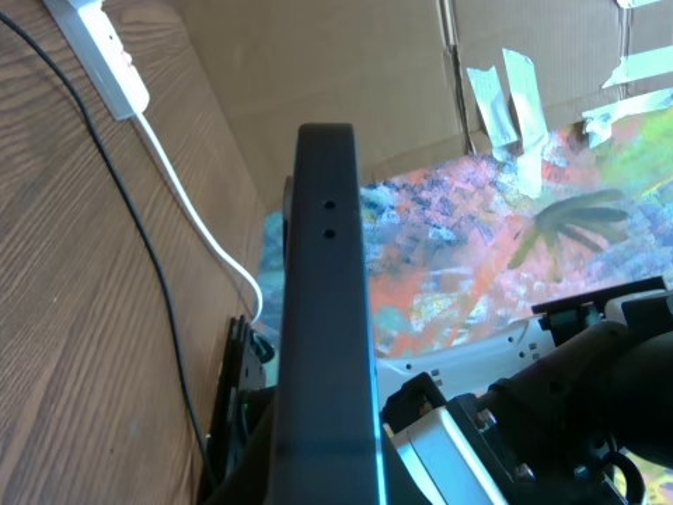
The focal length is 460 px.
How much farther off is the surface at (583, 58) than the socket at (103, 51)? 437 mm
Using depth, how far is the cardboard wall at (341, 70) from the surface at (562, 263)? 727 mm
How much distance lies between the socket at (103, 51) and the surface at (583, 58), point to point? 830 mm
For this image, determine the depth of the cardboard wall at (341, 70). 837 mm
Say how much deeper the surface at (98, 344) sits than the surface at (9, 211). 49 mm
Camera distance of the surface at (536, 68)? 862 mm
Now determine: the surface at (561, 460) or the surface at (562, 263), which is farther from the camera? the surface at (562, 263)
